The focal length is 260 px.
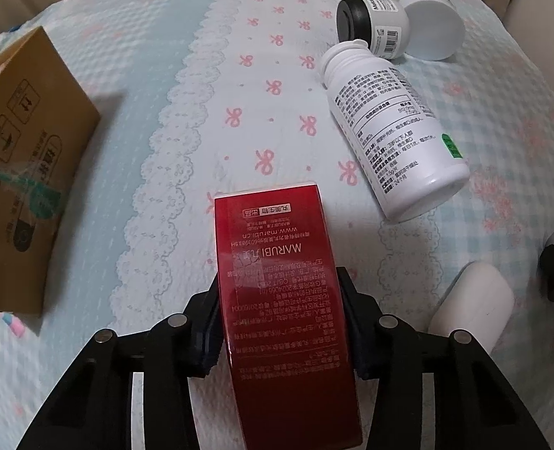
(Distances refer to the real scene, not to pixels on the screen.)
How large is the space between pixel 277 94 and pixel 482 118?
7.01 inches

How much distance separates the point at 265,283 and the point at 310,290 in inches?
0.62

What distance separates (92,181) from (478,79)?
0.360 metres

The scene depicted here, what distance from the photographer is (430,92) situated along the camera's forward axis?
0.541 ft

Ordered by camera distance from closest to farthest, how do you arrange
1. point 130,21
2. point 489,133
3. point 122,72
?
1. point 489,133
2. point 122,72
3. point 130,21

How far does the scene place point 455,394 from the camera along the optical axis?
4.8 cm

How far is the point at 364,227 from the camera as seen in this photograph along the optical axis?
0.435 feet

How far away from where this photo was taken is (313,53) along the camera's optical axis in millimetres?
179

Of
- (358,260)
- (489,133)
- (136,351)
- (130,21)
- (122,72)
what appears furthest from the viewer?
(130,21)

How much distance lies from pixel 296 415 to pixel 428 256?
107 millimetres

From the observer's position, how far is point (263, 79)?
168 millimetres

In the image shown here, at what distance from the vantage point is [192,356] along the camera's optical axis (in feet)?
0.234

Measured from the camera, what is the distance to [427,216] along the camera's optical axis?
0.134 m

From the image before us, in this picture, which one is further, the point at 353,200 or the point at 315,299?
the point at 353,200

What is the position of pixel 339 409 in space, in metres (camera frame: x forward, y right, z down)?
(0.068, 0.020, 0.062)

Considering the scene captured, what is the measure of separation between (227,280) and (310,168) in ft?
0.274

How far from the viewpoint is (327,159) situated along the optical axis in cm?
14.6

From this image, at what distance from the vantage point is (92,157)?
0.153 metres

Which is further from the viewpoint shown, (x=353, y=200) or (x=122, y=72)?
(x=122, y=72)

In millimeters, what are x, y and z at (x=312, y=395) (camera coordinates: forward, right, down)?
(71, 11, 56)

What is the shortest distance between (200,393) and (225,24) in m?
0.304

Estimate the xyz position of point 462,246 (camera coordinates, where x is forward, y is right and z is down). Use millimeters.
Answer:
(127, 112, 15)

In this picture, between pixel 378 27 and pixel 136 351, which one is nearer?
pixel 136 351
